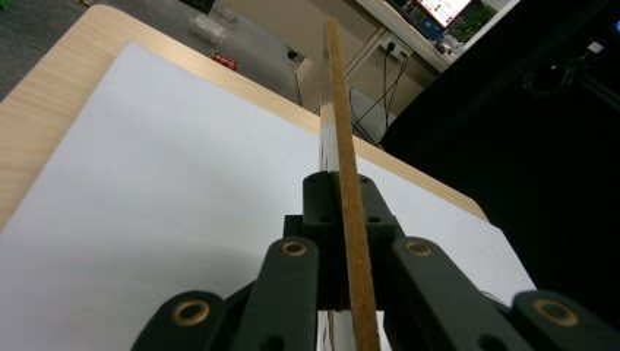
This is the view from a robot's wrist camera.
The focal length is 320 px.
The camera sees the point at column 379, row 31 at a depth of 156 centimeters.
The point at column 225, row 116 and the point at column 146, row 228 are 16 centimeters apart.
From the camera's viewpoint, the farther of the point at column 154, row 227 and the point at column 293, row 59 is the point at column 293, row 59.
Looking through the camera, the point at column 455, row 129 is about 150 centimeters away.
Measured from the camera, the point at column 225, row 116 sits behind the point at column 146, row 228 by 12 centimeters.
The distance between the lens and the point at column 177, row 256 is 20 centimeters.
